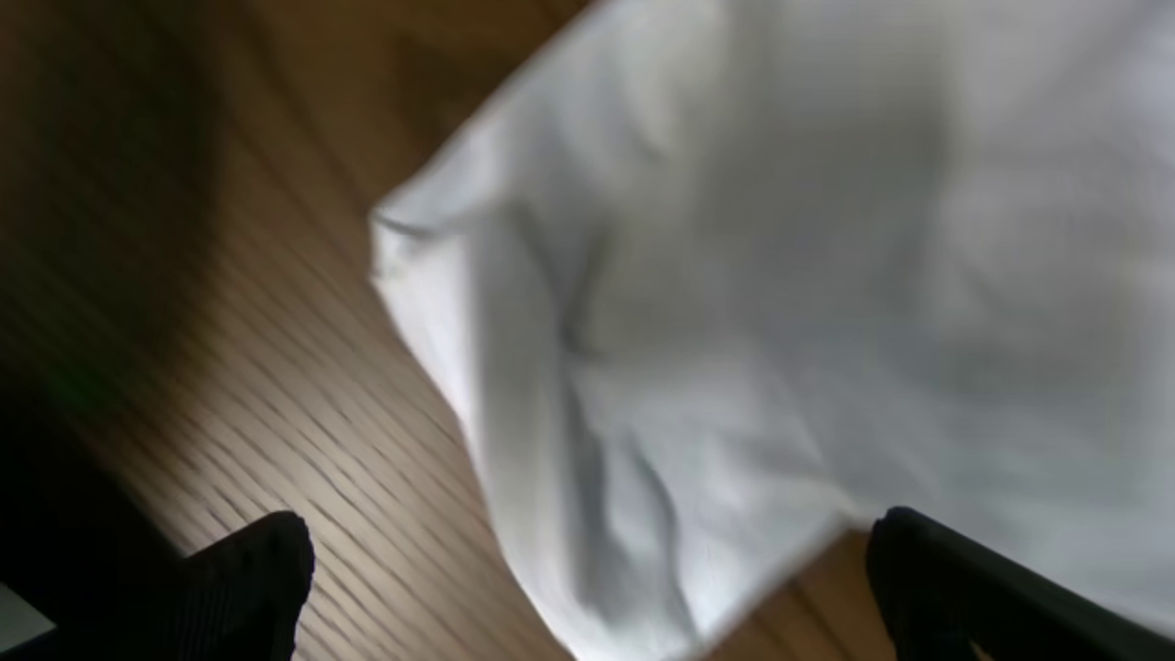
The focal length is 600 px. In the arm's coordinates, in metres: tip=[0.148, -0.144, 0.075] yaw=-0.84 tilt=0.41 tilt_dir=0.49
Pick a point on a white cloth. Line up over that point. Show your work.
White cloth: at (777, 248)
Where the gripper would land: (559, 424)
Gap right in the image ≈ 0.068 m
Gap up in the image ≈ 0.055 m
Image right, in the arm's axes = (cos(yaw), sin(yaw)) = (cos(-0.84), sin(-0.84)) = (0.667, -0.745)
Image up, in the arm's axes = (-sin(yaw), cos(yaw)) = (0.745, 0.667)
Move = gap right × image right + gap up × image up = 0.068 × (0.667, -0.745) + 0.055 × (0.745, 0.667) = (0.086, -0.014) m
Target = tip + move = (0.148, -0.144) + (0.086, -0.014) = (0.234, -0.158) m
Distance to move = √(0.086² + (-0.014)²) = 0.087 m
Lined up before the move (within 0.02 m)? 0.087 ≥ 0.02, so no
